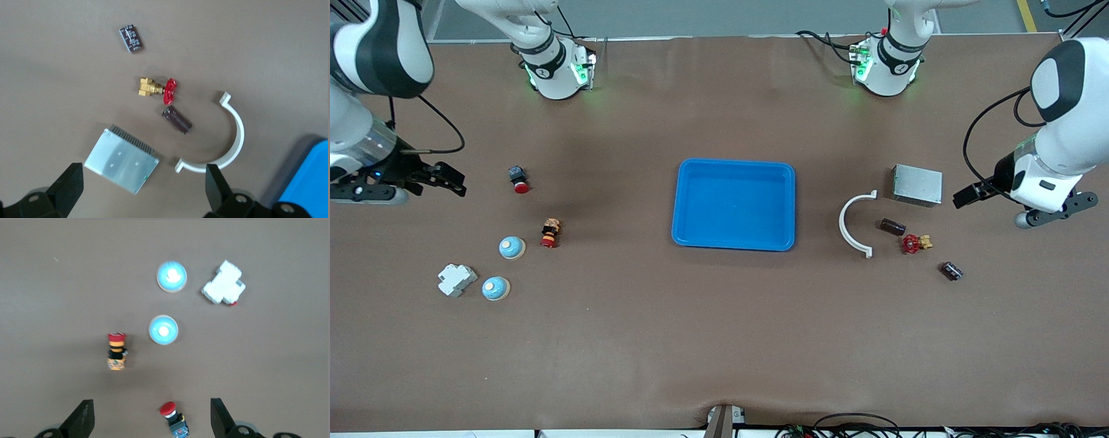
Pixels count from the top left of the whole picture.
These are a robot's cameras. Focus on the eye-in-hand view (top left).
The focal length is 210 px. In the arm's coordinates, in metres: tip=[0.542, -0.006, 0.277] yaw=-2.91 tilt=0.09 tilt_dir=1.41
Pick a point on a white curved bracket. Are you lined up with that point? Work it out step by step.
White curved bracket: at (239, 136)
Where the gripper would land: (157, 102)
Gap right in the picture: about 0.170 m
Gap up in the picture: about -0.070 m
Picture right, in the arm's axes = (cos(yaw), sin(yaw)) = (cos(-2.91), sin(-2.91)) = (-0.973, -0.230)
Picture up, in the arm's axes = (-sin(yaw), cos(yaw)) = (0.230, -0.973)
Move = gap right * picture right + gap up * picture up = 0.170 * (-0.973, -0.230) + (-0.070) * (0.230, -0.973) = (-0.182, 0.029) m
Target = tip + move = (0.542, -0.006) + (-0.182, 0.029) = (0.360, 0.023) m
Distance to move = sqrt((-0.182)^2 + 0.029^2) = 0.184 m
Lined up (within 0.02 m)? 0.184 >= 0.02, so no
